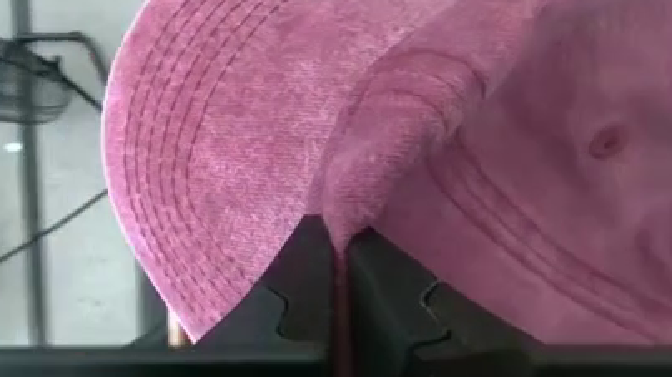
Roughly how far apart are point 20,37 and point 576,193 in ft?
5.581

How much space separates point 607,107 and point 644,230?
0.035 meters

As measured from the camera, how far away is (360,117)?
4.21 inches

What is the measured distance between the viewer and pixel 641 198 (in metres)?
0.142

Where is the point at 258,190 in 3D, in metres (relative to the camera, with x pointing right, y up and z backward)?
(-0.018, 0.000, -0.120)

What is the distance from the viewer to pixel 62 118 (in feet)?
4.688

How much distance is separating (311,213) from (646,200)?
0.293 ft

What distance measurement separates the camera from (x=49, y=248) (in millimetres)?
1529

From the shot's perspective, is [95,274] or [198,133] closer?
[198,133]

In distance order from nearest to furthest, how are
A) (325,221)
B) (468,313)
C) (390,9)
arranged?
(468,313) → (325,221) → (390,9)

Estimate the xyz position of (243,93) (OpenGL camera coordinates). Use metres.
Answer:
(-0.022, 0.022, -0.122)

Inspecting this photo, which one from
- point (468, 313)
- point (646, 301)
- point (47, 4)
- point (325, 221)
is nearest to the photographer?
point (468, 313)

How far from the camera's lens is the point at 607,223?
14.1 centimetres

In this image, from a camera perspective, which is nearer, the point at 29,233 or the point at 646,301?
the point at 646,301

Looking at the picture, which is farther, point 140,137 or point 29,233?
point 29,233

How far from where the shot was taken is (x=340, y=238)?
95 millimetres

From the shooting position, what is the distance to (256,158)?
0.394 feet

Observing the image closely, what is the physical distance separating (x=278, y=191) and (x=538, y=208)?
63 mm

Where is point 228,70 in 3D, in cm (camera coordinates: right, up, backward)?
(-2.6, 2.8, -12.4)

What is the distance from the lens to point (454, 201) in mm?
123

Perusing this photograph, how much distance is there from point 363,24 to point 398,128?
1.28 inches

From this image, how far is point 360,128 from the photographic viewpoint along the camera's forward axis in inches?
4.16

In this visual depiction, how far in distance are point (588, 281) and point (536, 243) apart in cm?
1.7
